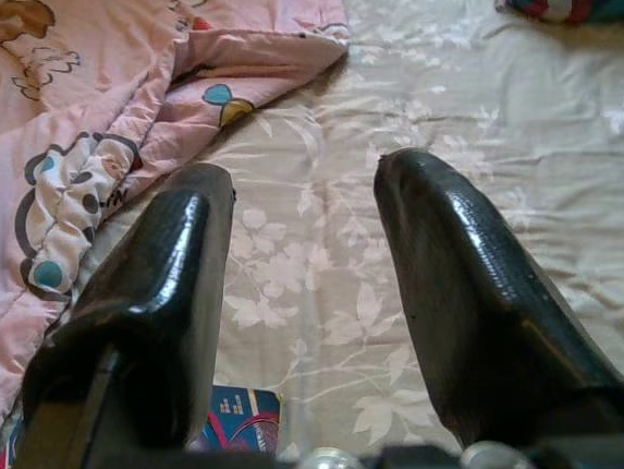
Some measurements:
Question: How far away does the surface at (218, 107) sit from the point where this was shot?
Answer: Roughly 58 cm

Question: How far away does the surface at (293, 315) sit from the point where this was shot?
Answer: Roughly 42 cm

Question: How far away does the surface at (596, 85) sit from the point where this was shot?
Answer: Roughly 67 cm

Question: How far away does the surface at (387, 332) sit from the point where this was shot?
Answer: Roughly 41 cm

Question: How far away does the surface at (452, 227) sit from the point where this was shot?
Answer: Roughly 7 cm

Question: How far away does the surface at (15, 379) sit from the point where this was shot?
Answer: Roughly 36 cm

